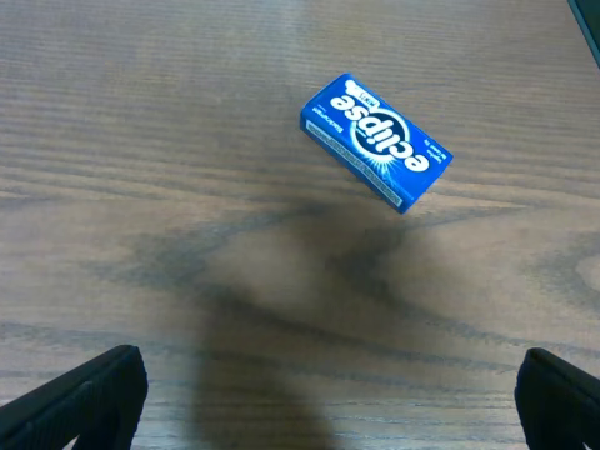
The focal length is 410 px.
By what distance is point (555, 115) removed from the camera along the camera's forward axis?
0.792ft

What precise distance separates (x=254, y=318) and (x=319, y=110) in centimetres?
11.1

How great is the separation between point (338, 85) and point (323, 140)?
0.102 ft

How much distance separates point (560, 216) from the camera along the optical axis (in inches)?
8.56

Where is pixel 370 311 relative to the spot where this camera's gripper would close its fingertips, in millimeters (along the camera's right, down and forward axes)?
(29, 9, 104)

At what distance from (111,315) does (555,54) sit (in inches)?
12.23

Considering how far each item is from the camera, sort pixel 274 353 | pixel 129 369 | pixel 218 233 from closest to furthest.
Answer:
1. pixel 129 369
2. pixel 274 353
3. pixel 218 233

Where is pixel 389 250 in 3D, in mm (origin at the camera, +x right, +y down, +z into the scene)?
(47, 13, 210)

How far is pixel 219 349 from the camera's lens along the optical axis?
192 mm

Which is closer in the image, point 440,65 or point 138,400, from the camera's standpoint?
point 138,400

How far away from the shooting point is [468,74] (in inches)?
9.92

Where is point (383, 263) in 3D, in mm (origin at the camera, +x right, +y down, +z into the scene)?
(43, 20, 207)

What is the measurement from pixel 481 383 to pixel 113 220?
0.656ft

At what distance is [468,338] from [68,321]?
192 millimetres

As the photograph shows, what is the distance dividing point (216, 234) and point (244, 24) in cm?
14.4

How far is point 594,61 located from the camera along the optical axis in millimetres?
257

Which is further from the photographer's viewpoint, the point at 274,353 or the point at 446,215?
the point at 446,215

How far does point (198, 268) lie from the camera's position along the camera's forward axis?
0.676ft

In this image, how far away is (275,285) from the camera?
0.203 m

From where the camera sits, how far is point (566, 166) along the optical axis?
0.751 ft

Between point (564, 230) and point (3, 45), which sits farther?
point (3, 45)

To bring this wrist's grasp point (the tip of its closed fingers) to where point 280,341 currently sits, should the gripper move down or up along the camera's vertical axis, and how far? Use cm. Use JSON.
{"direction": "down", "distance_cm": 2.2}

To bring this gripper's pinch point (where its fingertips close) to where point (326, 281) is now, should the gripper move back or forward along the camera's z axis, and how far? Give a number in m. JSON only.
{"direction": "forward", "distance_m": 0.109}

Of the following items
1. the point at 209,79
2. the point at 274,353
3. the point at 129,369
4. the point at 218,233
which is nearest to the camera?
the point at 129,369

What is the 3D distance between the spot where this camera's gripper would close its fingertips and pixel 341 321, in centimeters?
10.4

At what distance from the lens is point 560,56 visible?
258mm

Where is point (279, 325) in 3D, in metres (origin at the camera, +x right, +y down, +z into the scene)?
(-0.010, 0.048, 0.196)
